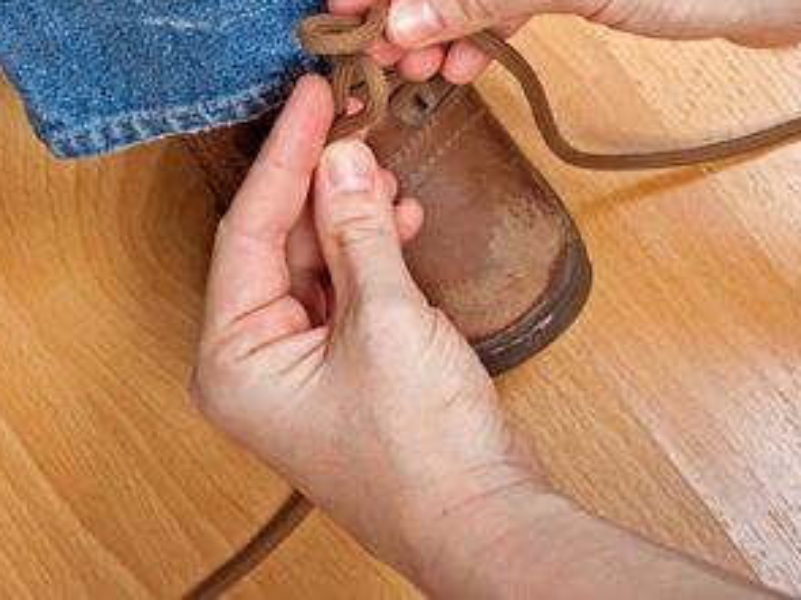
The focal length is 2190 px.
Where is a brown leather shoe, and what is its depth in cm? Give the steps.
Location: (465, 218)
Opposite edges: (259, 120), (585, 300)
Apparent size = sqrt((585 - 259)**2 + (300 - 120)**2) = 372 px
Physical size ~ 13.0 cm
Distance from the camera = focal length * physical size / apparent size = 2190 * 13.0 / 372 = 76.5 cm
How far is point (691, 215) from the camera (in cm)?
82.3
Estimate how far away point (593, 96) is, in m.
0.831
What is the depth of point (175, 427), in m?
0.801
